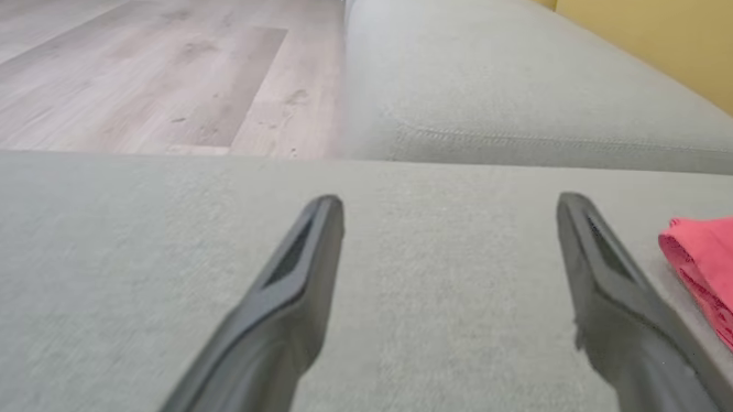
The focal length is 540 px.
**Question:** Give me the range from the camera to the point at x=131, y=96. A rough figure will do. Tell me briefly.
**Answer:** The camera is 1.50 m from the point at x=131, y=96.

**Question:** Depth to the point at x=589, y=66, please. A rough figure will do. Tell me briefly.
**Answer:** 0.78 m, roughly.

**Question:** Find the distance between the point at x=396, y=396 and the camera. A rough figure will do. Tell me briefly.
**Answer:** The camera is 0.22 m from the point at x=396, y=396.

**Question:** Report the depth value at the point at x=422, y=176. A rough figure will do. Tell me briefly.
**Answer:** Roughly 0.40 m from the viewpoint.

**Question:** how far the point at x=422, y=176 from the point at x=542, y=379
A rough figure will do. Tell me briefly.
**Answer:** About 0.20 m, straight-line.

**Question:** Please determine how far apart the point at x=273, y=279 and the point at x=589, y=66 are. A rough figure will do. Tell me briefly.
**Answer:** Approximately 0.81 m.

